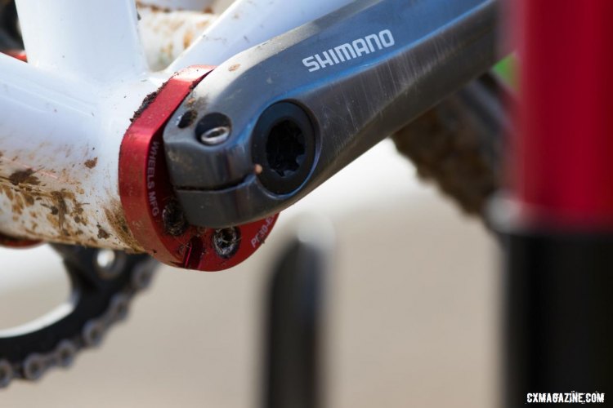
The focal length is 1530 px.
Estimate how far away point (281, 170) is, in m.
0.422
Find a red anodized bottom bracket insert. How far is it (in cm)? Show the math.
Pixel: (160, 193)
Opposite edges: (144, 104), (203, 270)
Span in the image = √((203 - 144)² + (270 - 104)²) = 176 px
True span ≈ 4.8 cm
Depth = focal length · true span / span in the image = 1530 · 4.8 / 176 = 41.7 cm
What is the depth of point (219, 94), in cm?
41.5
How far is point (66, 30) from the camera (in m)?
0.440
